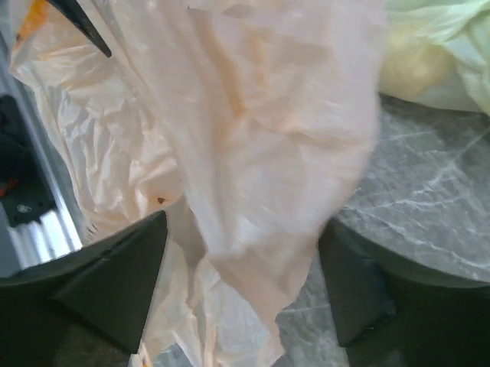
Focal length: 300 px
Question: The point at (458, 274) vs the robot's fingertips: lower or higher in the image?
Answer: lower

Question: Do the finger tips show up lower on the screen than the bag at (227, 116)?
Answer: yes

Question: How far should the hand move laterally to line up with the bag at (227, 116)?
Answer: 0.3 cm to the left

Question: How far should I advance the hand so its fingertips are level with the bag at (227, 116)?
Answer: 0.7 cm

